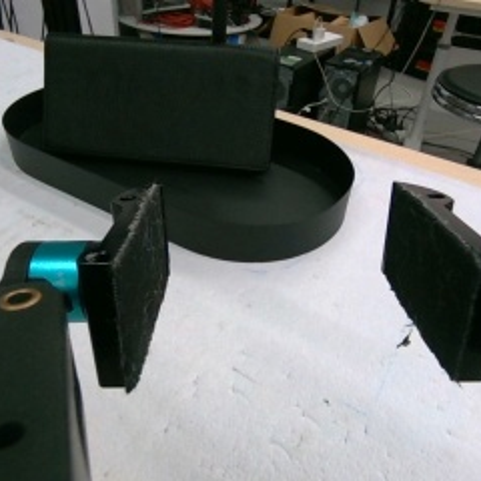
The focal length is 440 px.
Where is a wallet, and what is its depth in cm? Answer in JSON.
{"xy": [155, 101], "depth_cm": 34.0}
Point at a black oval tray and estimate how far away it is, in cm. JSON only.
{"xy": [291, 203], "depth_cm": 32.7}
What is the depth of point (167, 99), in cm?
33.9
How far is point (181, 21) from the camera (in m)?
2.707
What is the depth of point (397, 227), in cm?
10.7
